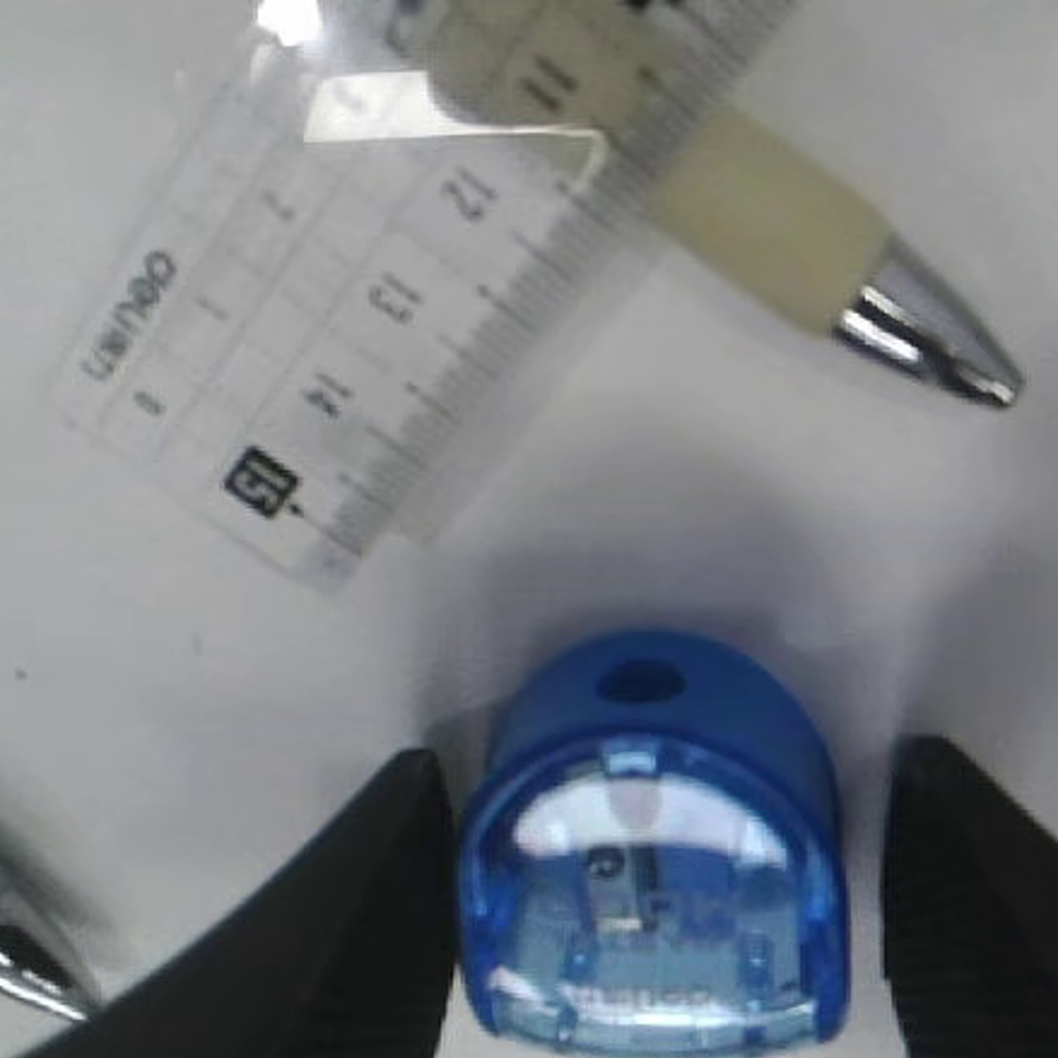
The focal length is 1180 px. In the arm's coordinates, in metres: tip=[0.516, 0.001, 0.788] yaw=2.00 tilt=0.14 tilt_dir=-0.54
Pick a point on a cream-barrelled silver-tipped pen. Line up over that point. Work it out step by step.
Cream-barrelled silver-tipped pen: at (827, 254)
Spot straight below the gripper: (663, 780)
Error right in the image ≈ 0.013 m
Error up in the image ≈ 0.055 m
Image right, in the arm's axes = (cos(yaw), sin(yaw)) = (cos(2.00), sin(2.00)) = (-0.416, 0.909)
Image up, in the arm's axes = (-sin(yaw), cos(yaw)) = (-0.909, -0.416)
Move = error right · image right + error up · image up = 0.013 · (-0.416, 0.909) + 0.055 · (-0.909, -0.416) = (-0.055, -0.011) m
New position = tip + move = (0.516, 0.001) + (-0.055, -0.011) = (0.461, -0.010) m
Distance to move = √((-0.055)² + (-0.011)²) = 0.056 m
Lined up before moving (within 0.02 m)? 0.056 ≥ 0.02, so no
